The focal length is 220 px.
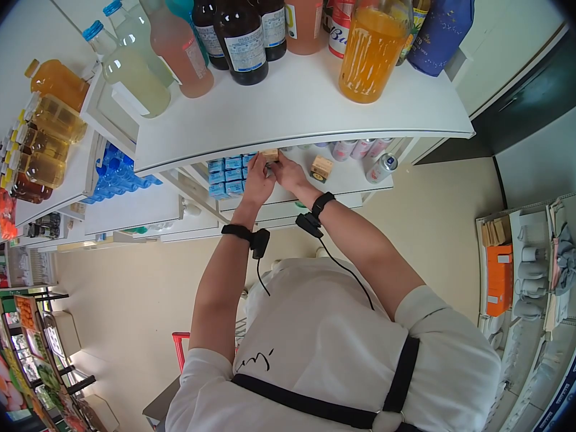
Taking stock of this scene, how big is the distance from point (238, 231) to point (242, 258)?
6.0 cm

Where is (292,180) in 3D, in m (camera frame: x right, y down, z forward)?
(0.010, -0.086, 0.538)

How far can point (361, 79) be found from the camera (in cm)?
23.2

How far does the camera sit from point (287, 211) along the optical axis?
4.558 ft

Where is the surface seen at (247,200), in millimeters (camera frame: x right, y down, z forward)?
(-94, -35, 511)

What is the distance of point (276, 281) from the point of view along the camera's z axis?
499mm

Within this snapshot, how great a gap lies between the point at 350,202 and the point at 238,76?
0.921 m

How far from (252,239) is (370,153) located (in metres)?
0.472

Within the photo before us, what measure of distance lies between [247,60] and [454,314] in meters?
0.433

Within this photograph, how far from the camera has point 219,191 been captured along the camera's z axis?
0.628 meters

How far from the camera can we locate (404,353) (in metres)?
0.192

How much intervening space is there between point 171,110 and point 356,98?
291 mm

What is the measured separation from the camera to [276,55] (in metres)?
0.304

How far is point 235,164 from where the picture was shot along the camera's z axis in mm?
637

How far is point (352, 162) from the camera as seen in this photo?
0.709 metres

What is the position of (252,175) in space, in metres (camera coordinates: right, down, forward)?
(-0.089, -0.102, 0.544)

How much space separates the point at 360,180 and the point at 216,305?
0.566m

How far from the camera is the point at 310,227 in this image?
50.3 centimetres
